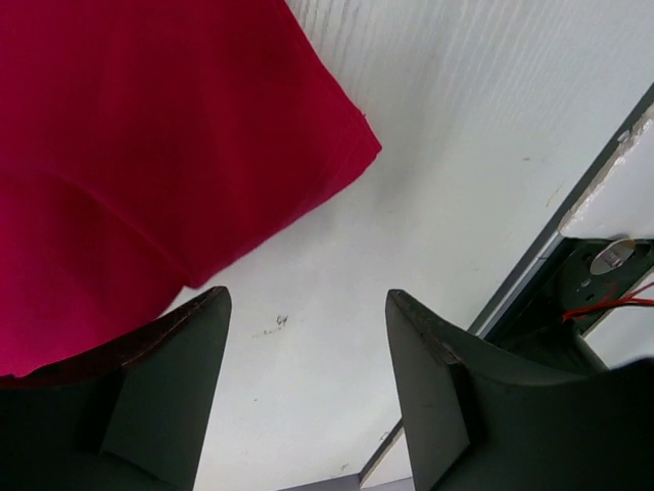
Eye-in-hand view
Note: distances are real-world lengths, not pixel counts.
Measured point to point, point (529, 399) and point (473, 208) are sixteen centimetres apart.
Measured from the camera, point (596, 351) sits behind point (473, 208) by seventeen centimetres.
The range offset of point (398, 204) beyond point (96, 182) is five centimetres.
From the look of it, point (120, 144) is thirteen centimetres from the camera.
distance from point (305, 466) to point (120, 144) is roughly thirty-six centimetres
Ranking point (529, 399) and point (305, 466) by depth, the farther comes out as point (305, 466).
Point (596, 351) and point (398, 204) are thirty centimetres apart.
